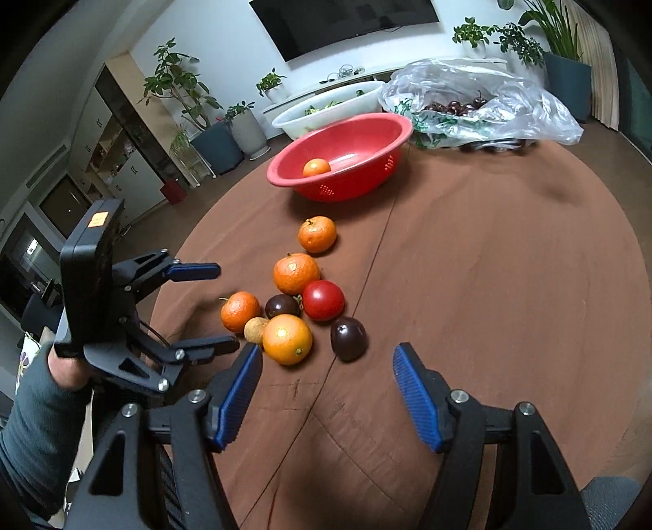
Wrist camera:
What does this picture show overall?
A gripper with blue pads reaches over a brown table holding assorted fruit, a red basin, a white basin and a plastic bag in a room with potted plants.

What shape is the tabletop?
The tabletop is round.

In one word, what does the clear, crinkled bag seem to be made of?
Plastic

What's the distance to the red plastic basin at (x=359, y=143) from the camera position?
33.6 centimeters

